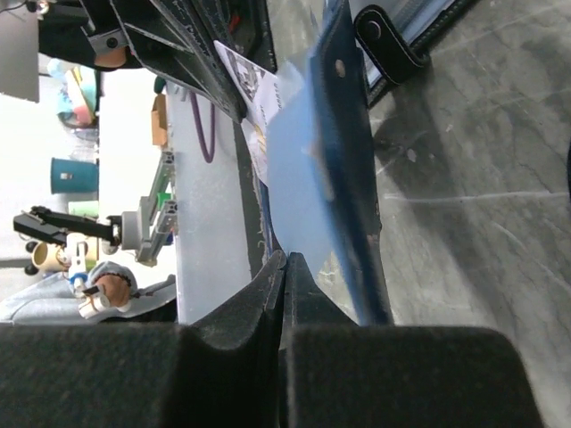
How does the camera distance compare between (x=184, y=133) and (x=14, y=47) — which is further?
(x=14, y=47)

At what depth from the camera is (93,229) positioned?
103.5cm

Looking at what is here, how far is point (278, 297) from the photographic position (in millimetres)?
97

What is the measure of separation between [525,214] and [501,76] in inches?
2.49

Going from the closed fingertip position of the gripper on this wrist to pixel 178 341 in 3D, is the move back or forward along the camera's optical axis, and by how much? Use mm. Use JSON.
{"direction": "back", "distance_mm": 116}

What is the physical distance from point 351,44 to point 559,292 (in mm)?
128

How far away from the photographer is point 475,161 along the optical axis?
0.18 m

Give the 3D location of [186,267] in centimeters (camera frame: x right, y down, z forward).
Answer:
(-18.7, 10.0, 74.1)

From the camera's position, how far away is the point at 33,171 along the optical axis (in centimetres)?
280.5

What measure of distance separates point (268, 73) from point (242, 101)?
0.078 feet

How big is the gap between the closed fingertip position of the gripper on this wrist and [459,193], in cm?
9.9

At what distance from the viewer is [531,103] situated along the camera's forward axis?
0.16 meters

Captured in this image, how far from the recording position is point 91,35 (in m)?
0.21

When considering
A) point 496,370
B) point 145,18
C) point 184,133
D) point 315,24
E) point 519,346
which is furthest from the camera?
point 184,133

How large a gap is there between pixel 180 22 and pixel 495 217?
16.4cm

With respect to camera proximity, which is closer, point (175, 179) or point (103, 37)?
point (103, 37)

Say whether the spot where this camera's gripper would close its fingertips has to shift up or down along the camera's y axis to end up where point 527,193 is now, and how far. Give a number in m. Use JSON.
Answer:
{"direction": "up", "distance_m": 0.027}

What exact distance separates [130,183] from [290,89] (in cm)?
281.5

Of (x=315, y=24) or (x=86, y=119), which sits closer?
(x=315, y=24)

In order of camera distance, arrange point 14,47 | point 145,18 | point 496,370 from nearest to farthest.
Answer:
1. point 496,370
2. point 145,18
3. point 14,47

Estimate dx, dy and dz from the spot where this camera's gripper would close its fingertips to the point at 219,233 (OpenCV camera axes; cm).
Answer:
(-9.3, 0.9, 39.9)

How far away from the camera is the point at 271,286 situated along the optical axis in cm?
10.4

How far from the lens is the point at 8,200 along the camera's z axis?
2.72 meters

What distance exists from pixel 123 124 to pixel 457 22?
9.934 feet

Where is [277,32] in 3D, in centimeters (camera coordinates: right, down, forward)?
(-0.8, -18.5, 39.2)

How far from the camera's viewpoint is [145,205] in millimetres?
1067

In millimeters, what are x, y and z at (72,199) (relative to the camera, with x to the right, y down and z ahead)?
(-1427, -99, 2651)
